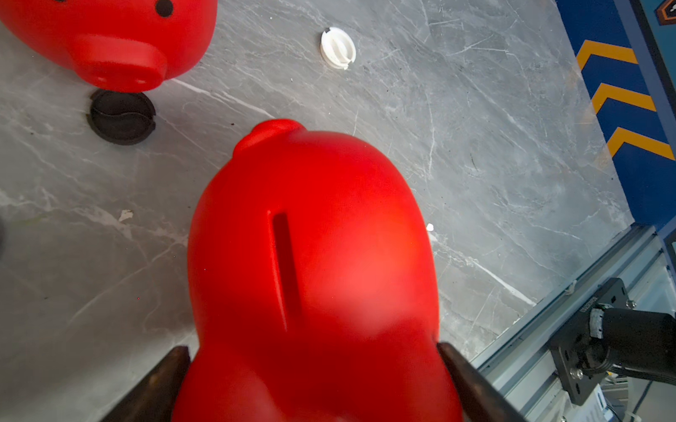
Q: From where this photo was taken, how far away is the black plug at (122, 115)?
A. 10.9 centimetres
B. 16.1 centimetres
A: B.
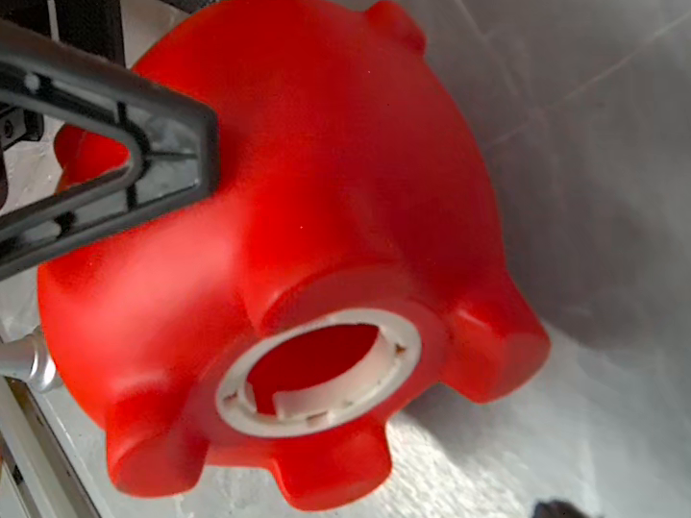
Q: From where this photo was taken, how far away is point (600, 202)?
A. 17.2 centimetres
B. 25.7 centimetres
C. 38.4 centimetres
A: A.
